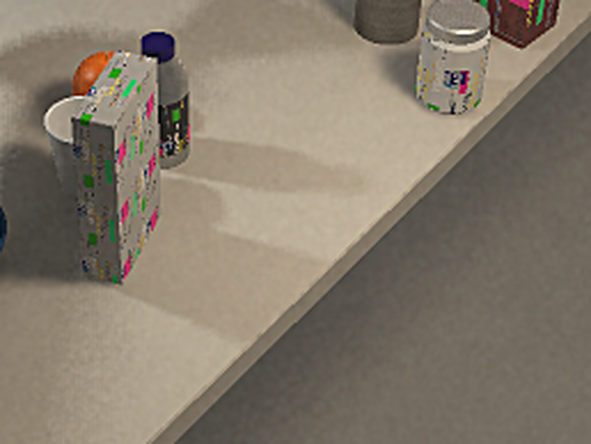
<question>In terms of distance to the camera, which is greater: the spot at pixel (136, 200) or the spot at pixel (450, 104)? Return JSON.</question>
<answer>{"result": "spot at pixel (450, 104)"}</answer>
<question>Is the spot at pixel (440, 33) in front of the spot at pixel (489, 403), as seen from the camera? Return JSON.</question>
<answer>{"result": true}</answer>
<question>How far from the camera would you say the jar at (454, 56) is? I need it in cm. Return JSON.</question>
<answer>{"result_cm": 140}</answer>
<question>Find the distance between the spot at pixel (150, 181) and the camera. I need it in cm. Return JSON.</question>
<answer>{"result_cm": 128}</answer>
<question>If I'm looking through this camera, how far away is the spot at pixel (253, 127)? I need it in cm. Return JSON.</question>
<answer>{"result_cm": 143}</answer>
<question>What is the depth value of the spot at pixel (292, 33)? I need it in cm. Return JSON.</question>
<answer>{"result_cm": 155}</answer>
